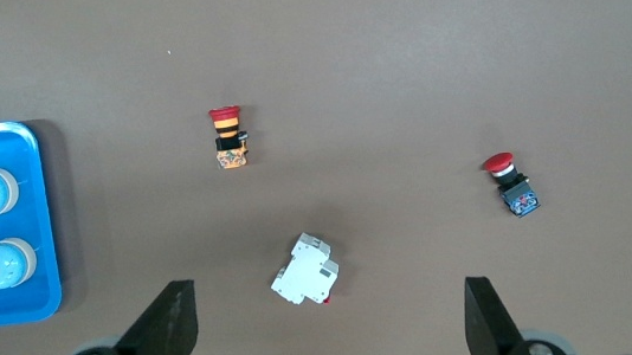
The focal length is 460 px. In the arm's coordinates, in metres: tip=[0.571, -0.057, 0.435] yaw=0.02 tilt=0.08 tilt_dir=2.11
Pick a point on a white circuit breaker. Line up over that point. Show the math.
White circuit breaker: at (308, 277)
Going straight down, the gripper lands at: (362, 150)
Gap right in the picture ≈ -0.071 m
Gap up in the picture ≈ -0.159 m
Picture right, in the arm's axes = (cos(yaw), sin(yaw)) = (cos(0.02), sin(0.02)) = (1.000, 0.020)
Picture up, in the arm's axes = (-sin(yaw), cos(yaw)) = (-0.020, 1.000)
Move = gap right × picture right + gap up × picture up = -0.071 × (1.000, 0.020) + (-0.159) × (-0.020, 1.000) = (-0.068, -0.160) m
New position = tip + move = (0.571, -0.057) + (-0.068, -0.160) = (0.503, -0.217) m
Length of the move = √((-0.068)² + (-0.160)²) = 0.174 m
Lined up before moving (within 0.02 m)? 0.174 ≥ 0.02, so no
